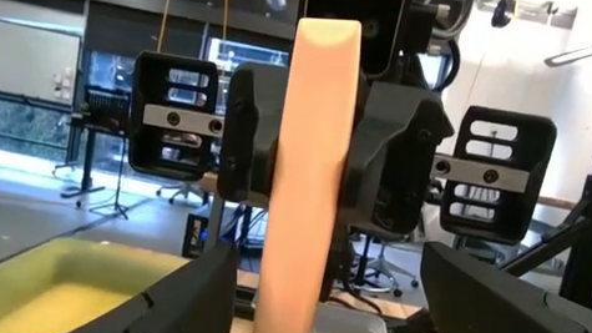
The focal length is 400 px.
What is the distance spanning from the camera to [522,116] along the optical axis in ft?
0.559

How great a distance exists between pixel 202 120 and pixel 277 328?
113mm

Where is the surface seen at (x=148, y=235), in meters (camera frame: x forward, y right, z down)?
(3.283, -1.211, 0.567)

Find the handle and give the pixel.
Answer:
(308, 211)

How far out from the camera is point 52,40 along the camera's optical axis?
4.581 m

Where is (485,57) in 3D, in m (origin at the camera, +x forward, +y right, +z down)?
(4.464, 2.065, -1.177)

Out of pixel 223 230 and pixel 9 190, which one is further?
pixel 9 190

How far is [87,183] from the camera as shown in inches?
164.48

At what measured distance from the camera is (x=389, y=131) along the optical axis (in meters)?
0.130

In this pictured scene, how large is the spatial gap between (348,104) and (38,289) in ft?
1.850

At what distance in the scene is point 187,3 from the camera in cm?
468.4

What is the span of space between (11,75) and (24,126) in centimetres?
59.1

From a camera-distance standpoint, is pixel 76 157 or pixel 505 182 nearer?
pixel 505 182

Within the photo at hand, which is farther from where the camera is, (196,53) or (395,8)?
(196,53)

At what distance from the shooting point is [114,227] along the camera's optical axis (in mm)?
3274

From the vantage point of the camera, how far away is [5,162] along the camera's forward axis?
4.393 metres

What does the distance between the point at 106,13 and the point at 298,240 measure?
5368 millimetres

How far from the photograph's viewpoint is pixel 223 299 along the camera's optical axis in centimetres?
8.8
